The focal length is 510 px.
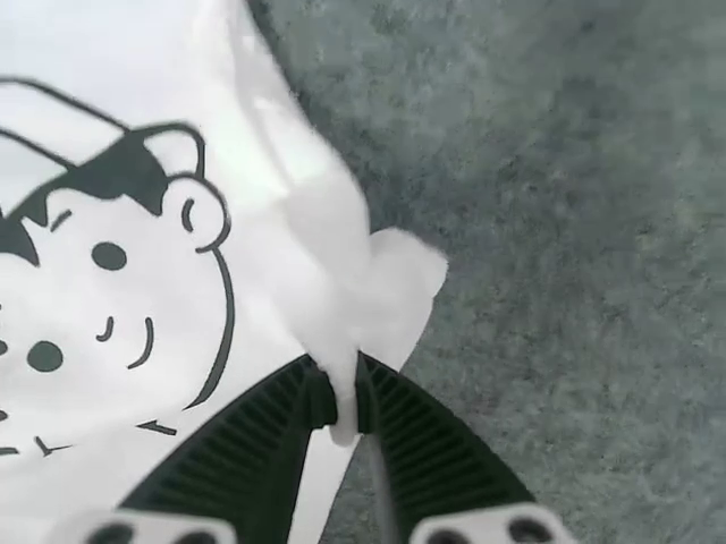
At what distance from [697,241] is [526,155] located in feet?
0.285

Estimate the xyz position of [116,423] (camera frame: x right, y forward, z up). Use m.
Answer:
(-0.085, 0.170, -0.050)

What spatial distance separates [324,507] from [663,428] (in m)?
0.155

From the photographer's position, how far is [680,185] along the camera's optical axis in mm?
213

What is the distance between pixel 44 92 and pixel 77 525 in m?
0.136

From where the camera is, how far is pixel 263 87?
16.1cm

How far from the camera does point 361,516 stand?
214mm

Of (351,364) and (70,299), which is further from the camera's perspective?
(70,299)

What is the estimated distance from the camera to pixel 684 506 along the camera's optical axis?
0.795 feet

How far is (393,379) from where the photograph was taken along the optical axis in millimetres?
116

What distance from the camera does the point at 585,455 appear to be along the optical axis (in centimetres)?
22.8

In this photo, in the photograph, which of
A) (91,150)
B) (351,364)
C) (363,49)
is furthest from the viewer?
(363,49)

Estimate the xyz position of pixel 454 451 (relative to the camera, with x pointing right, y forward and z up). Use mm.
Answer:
(15, 94, -33)

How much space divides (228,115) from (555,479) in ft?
0.660

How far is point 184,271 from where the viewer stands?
0.548ft

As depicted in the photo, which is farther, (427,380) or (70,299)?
(427,380)

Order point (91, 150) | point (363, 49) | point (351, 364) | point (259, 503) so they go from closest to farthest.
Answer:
point (259, 503) → point (351, 364) → point (91, 150) → point (363, 49)

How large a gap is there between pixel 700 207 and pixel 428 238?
0.119 m

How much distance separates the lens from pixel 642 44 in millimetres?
200

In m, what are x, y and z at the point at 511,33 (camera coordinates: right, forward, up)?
(0.051, 0.191, 0.089)

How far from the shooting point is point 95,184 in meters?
0.160

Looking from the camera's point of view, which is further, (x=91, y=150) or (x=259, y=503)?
(x=91, y=150)
